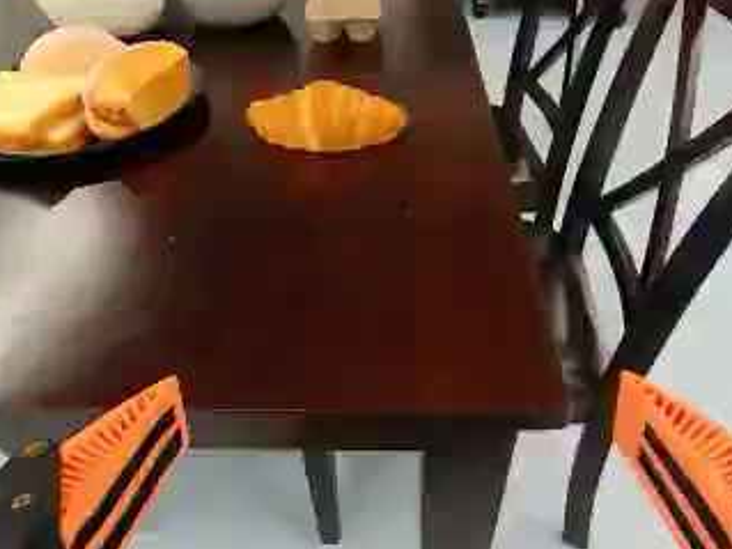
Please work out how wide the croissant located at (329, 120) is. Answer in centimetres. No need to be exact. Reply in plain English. To fit around the croissant located at (329, 120), the fingers should spread 6 cm.
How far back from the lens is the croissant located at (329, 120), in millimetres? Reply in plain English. From the viewpoint of this photo, the croissant located at (329, 120) is 482 mm away.
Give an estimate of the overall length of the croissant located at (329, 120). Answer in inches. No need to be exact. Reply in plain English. The actual length of the croissant located at (329, 120) is close to 6 in.
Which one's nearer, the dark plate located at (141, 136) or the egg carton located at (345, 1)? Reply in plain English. Checking the dark plate located at (141, 136) against the egg carton located at (345, 1), the one with less depth is the dark plate.
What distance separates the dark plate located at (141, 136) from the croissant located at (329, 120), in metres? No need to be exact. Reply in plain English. A straight line from the dark plate located at (141, 136) to the croissant located at (329, 120) would be 0.18 m long.
